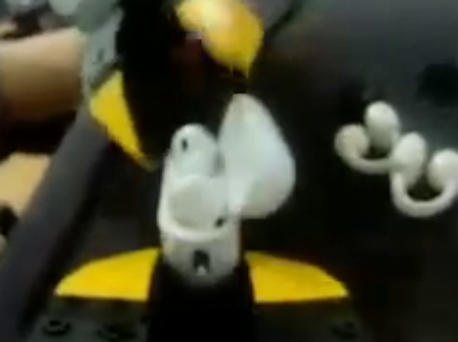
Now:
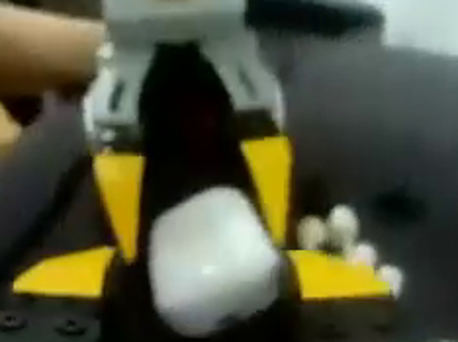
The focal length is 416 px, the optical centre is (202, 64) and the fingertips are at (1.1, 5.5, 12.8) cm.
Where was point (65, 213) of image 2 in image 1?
[104, 204]
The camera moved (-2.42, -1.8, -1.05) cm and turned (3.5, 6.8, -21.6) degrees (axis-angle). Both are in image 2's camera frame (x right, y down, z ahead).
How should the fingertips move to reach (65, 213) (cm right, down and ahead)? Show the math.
Match in image 1: (104, 204)
Lens distortion: large, but it mostly cancels out here
With the camera's turn undone = (104, 204) rotated by (-3.5, -6.8, 21.6) degrees = (-5, 180)
Disparity in x = -5 - 65 = -70 px
Pixels from centre = -5 - 202 = -207 px
Depth = (focal length · move right - pixels from centre · move ahead) / disparity = (416 · (-2.42) - (-207) · (-1.05)) / (-70) = (-1006.72 - 217.35) / (-70) = -1224.07 / (-70) = 17.5 cm
Right of the camera ≈ -6.3 cm
Down from the camera ≈ 6.9 cm
Offset = (right, down, depth) - fingertips = (-6.3, 6.9, 17.5) - (1.1, 5.5, 12.8) = (-7.4, 1.4, 4.7) cm
Between the fingers? no
